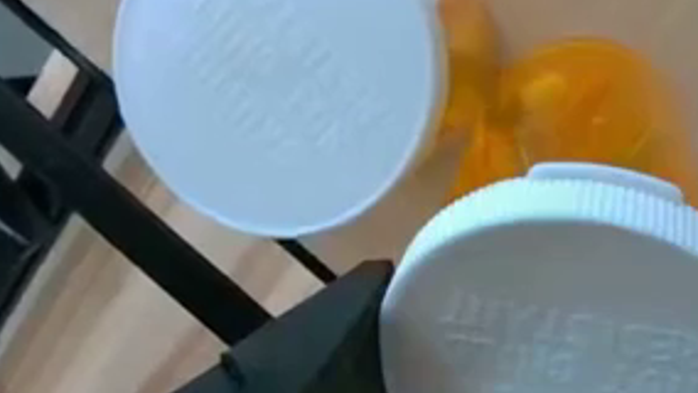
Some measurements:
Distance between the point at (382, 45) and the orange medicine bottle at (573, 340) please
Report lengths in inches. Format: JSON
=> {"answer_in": 1.6}
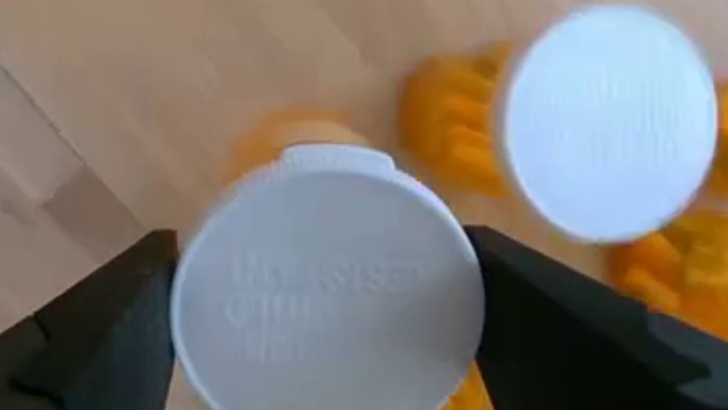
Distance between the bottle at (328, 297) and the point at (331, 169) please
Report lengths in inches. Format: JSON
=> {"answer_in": 0.7}
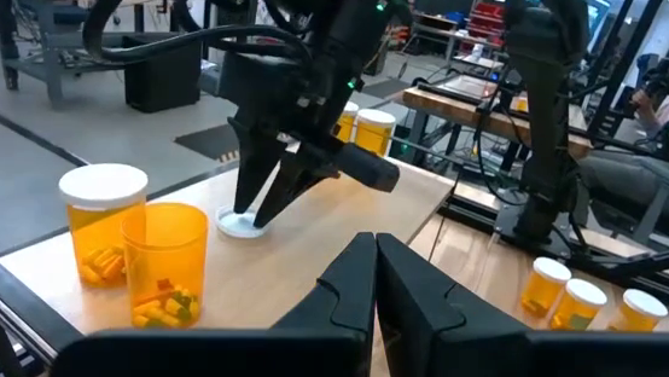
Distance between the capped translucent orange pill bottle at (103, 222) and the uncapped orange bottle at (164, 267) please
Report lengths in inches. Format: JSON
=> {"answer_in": 1.9}
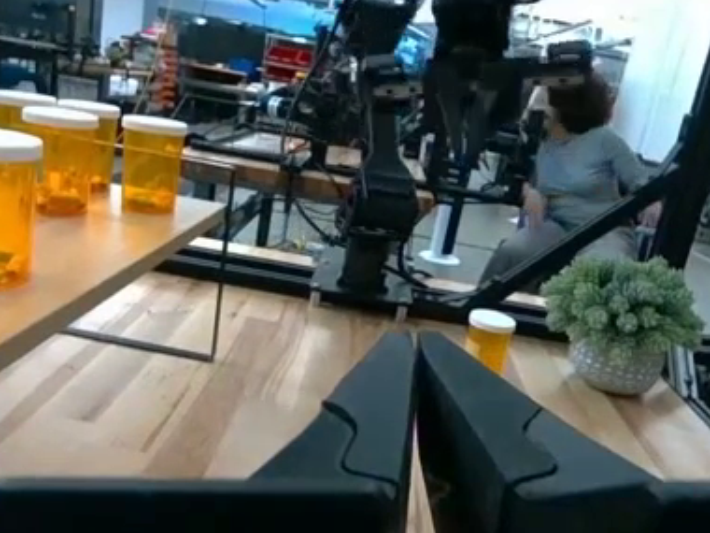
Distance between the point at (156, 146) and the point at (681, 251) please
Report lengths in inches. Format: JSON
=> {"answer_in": 24.0}
